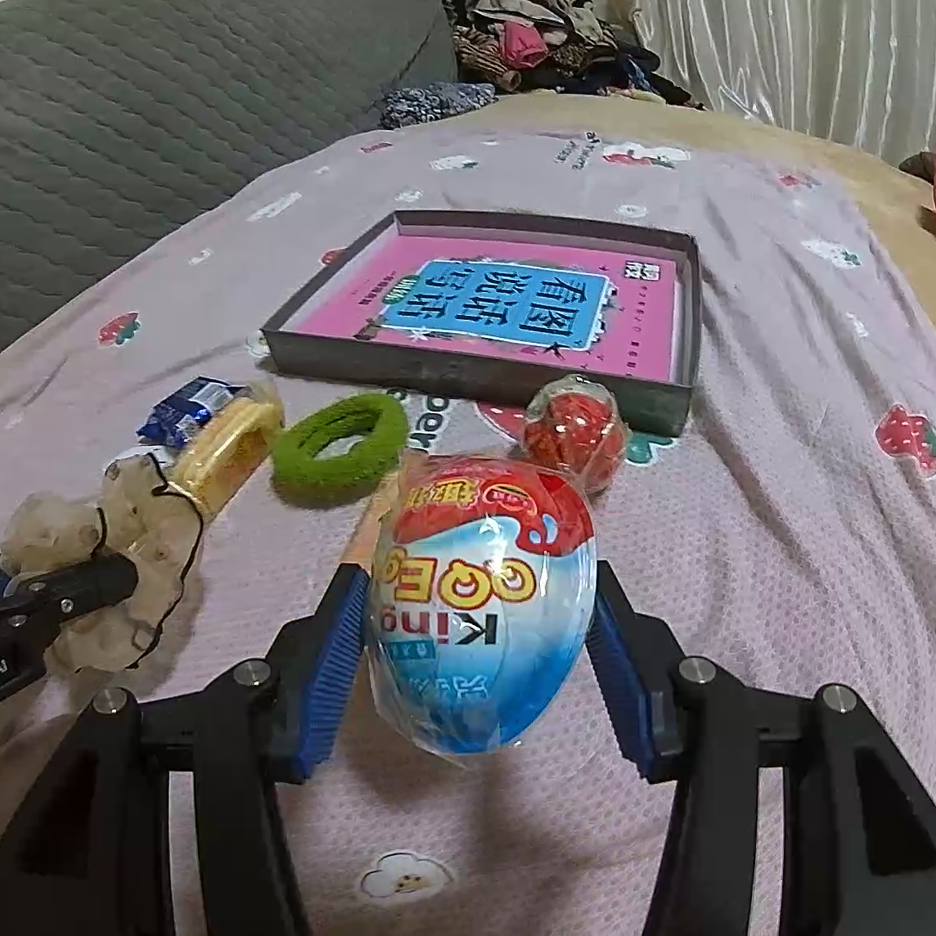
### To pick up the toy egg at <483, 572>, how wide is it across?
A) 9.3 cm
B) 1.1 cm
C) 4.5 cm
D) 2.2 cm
C

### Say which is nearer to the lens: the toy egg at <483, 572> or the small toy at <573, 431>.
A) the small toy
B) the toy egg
B

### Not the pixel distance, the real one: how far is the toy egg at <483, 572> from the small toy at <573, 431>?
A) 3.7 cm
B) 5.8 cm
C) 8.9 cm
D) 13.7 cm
D

